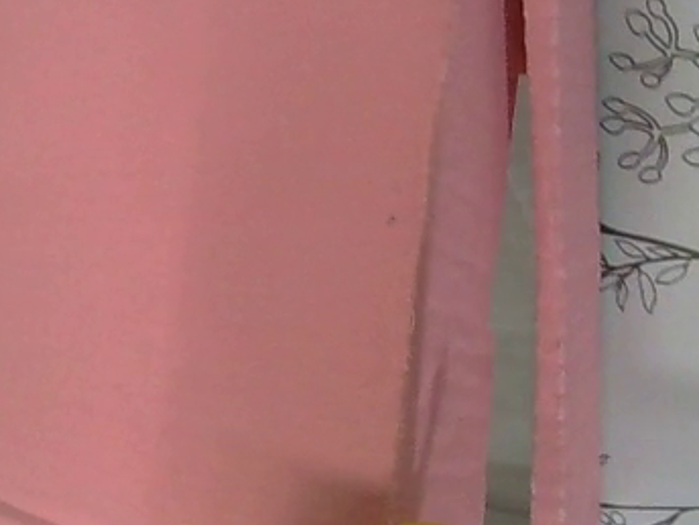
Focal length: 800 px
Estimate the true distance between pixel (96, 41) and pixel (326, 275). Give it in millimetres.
75 millimetres
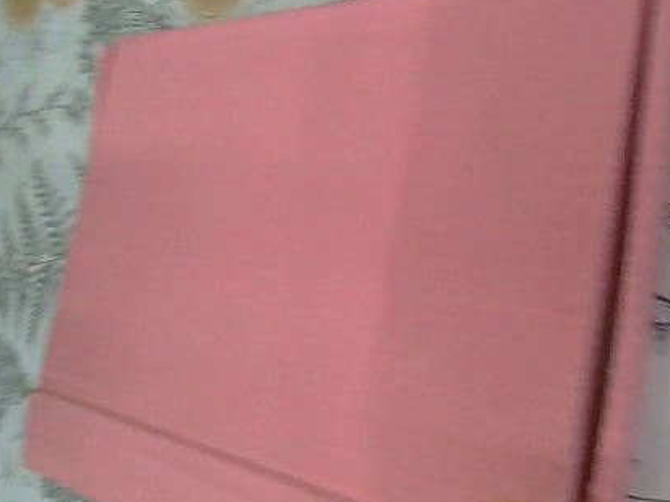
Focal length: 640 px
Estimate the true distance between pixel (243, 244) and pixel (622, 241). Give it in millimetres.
105 millimetres
